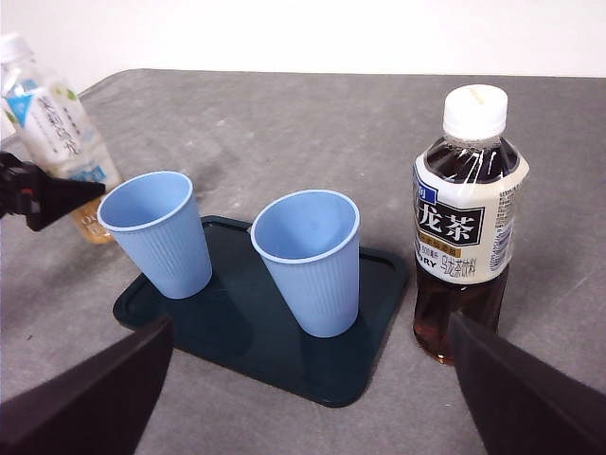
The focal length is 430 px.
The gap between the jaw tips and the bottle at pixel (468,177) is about 0.139 m.
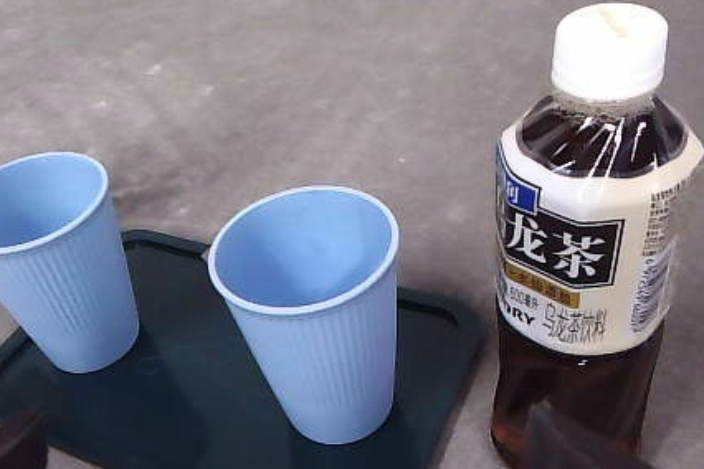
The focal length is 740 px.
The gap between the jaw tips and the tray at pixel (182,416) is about 0.280 m.
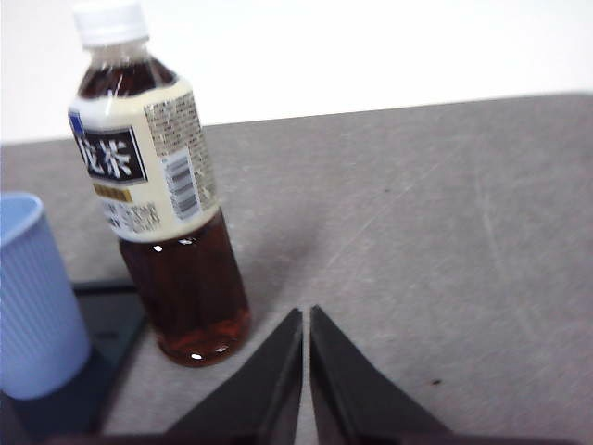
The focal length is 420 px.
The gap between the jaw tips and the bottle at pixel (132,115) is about 0.120 m.
